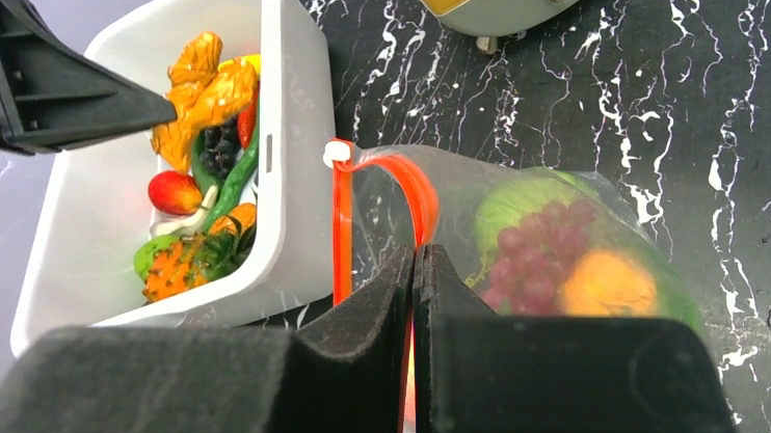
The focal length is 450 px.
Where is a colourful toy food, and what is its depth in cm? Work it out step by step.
Pixel: (173, 189)
Endpoints: (148, 192), (200, 192)
Apparent size = 200 - 148 = 52 px
Actual size ≈ 6.2 cm
Depth = focal length * actual size / apparent size = 450 * 6.2 / 52 = 53.7 cm
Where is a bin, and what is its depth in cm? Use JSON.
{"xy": [237, 2], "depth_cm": 56.0}
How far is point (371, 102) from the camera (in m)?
0.55
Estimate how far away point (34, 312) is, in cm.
42.0
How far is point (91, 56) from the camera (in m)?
0.57
